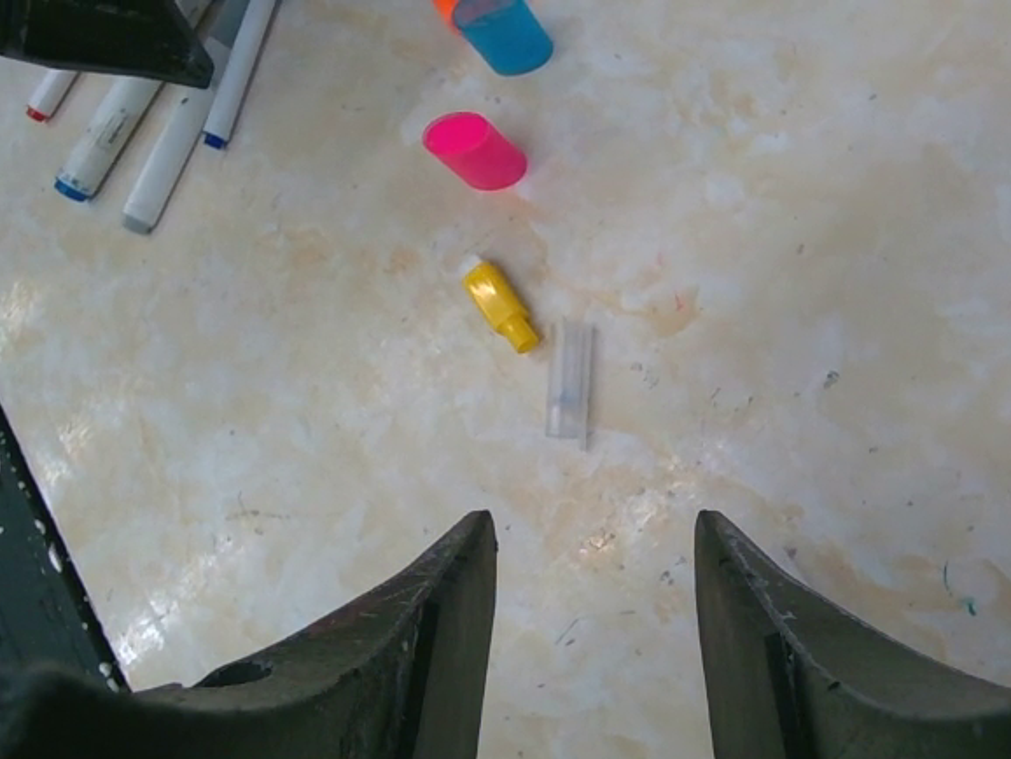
How big is the pink cap near (464, 140) along its longest side?
Answer:
Roughly 3.4 centimetres
For the log: distance between the pink cap near (464, 140) and the yellow cap near (483, 280)?
Answer:
Roughly 4.7 centimetres
